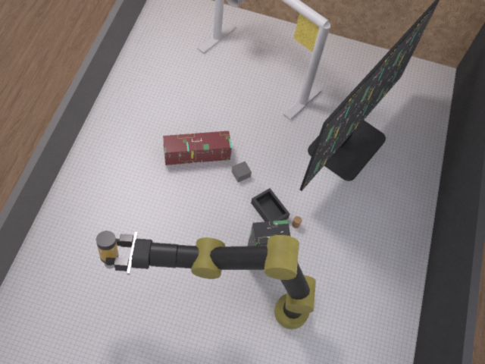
Which is farther away in this picture, the monitor at [358, 110] or the bottle at [107, 246]?
The monitor is farther.

distance camera the tray at [270, 206]
Answer in cm.
About 177 centimeters from the camera.

Could you work out the distance between the tray at [270, 206] and the box at [197, 147]? Answer in cm.
Just about 27 centimeters.

Along the viewing direction, how far away is the spot at pixel [314, 46]? Answer in cm.
Roughly 174 centimeters.

How far off is the spot at pixel [240, 38] from the monitor at [358, 110]? Answer in cm.
approx 59 centimeters

How far away from the viewer does the box at [197, 147] sit? Answer in cm.
About 177 centimeters from the camera.

